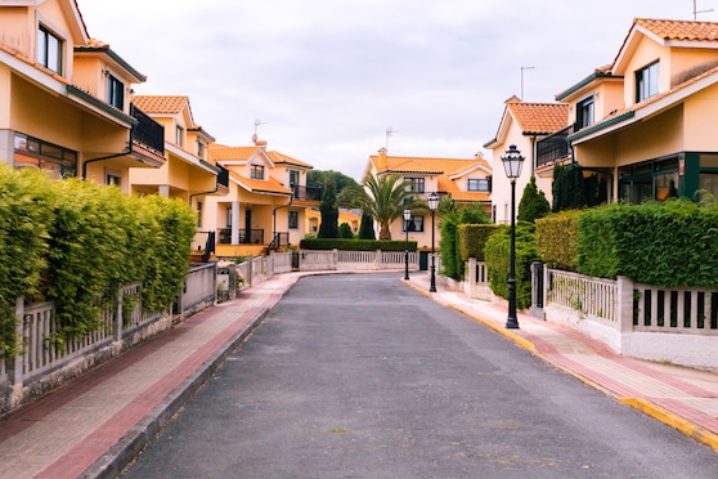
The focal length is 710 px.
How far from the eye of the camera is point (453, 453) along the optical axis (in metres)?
6.44

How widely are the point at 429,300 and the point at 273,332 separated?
11672 millimetres

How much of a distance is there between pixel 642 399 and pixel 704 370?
4670mm

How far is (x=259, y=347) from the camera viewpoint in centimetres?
1358

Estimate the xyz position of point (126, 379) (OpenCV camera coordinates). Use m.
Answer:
(-3.05, 1.83, 9.33)

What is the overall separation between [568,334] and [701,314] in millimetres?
2978

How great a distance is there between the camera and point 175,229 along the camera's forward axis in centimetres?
1467

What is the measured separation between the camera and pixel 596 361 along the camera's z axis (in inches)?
471

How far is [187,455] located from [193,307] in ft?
40.4

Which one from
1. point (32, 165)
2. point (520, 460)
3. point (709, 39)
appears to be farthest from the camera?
point (709, 39)

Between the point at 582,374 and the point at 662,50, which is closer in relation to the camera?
the point at 582,374

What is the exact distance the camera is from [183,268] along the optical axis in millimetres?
15642

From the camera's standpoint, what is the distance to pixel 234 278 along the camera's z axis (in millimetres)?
23734

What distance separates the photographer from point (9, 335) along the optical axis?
7.17 metres

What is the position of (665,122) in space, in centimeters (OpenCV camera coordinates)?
(872, -331, 2024)

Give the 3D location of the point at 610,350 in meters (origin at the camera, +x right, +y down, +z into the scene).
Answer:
(4.65, 2.06, 13.16)

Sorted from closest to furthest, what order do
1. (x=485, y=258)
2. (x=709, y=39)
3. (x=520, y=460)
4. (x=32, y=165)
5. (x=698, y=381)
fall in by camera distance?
(x=520, y=460) → (x=698, y=381) → (x=32, y=165) → (x=709, y=39) → (x=485, y=258)

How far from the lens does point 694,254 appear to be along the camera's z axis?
1251cm

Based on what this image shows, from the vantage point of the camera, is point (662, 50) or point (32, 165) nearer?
point (32, 165)

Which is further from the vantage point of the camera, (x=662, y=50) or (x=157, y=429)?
(x=662, y=50)

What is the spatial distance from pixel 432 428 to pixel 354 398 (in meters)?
1.69

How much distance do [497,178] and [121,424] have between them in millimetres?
37890

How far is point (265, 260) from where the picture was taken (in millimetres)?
38012
